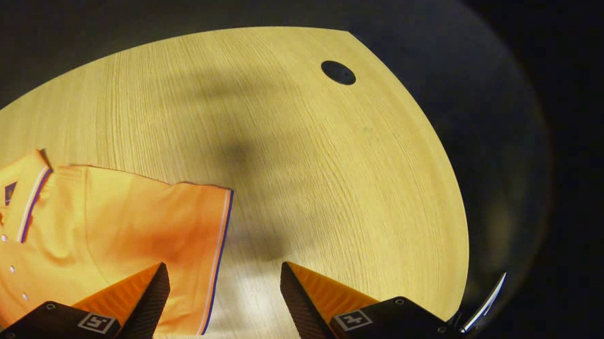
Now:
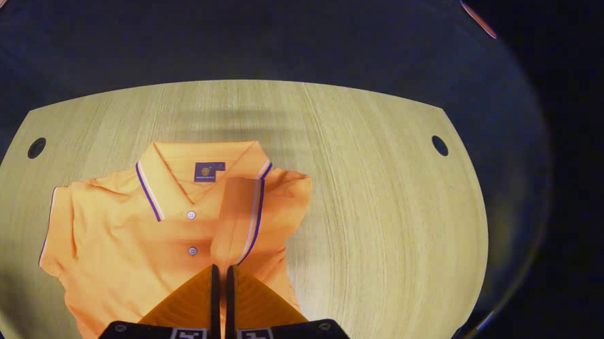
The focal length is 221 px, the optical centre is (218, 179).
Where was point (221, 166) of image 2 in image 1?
[14, 186]
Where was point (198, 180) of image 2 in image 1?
[7, 203]
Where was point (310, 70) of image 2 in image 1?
[105, 38]
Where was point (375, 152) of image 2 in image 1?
[187, 109]
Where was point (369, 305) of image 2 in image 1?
out of view
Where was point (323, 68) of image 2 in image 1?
[117, 28]
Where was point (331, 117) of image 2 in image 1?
[127, 83]
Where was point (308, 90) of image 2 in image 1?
[113, 59]
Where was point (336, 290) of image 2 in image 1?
hidden
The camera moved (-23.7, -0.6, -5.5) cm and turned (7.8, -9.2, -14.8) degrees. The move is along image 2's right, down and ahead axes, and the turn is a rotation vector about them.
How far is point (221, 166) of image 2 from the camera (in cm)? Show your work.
Same point in image 1: (14, 186)
Lens distortion: too large to triangulate
Depth ≈ 29.4 cm
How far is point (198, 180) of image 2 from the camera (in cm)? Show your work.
Same point in image 1: (7, 203)
Lens distortion: too large to triangulate
Depth ≈ 28.8 cm
